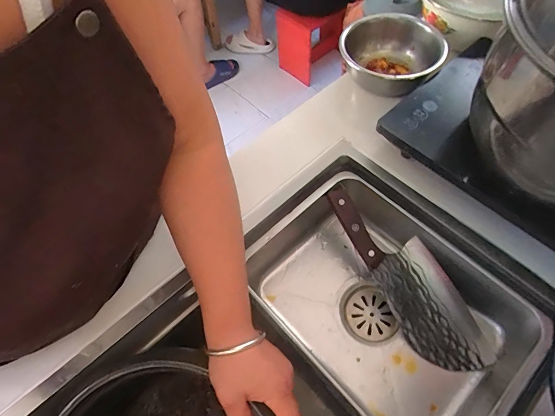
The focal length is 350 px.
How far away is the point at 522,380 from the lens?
37.8cm

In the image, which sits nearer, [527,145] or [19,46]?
[19,46]

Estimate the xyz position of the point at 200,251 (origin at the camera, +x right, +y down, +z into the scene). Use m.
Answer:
(-0.081, 0.046, 0.376)

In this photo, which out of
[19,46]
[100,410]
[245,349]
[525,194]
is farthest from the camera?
[100,410]

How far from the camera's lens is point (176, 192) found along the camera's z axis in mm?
369

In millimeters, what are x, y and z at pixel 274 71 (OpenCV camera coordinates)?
(-11, -705, 1821)

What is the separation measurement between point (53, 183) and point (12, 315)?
0.10m

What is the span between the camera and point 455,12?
0.60 m

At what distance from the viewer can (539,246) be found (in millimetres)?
432

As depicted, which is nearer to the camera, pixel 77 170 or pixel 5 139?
pixel 5 139

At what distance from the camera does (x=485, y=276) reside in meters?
0.45

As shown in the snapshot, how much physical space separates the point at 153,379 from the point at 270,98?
1481 mm

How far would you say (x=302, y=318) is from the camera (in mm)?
509

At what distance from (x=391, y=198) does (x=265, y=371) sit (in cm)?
29.3

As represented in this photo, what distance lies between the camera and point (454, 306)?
0.47 metres

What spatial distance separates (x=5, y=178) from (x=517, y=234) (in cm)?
52.5

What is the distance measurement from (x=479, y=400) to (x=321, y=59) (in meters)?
1.52

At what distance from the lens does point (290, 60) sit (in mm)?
1763

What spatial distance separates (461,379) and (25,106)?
53.4 centimetres

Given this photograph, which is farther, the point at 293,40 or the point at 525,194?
the point at 293,40

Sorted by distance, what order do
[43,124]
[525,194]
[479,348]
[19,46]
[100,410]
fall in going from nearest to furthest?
[19,46] < [43,124] < [525,194] < [479,348] < [100,410]

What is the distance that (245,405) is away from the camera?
1.182 ft

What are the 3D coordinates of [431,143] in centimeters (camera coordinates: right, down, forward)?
(20.9, -8.8, 47.2)
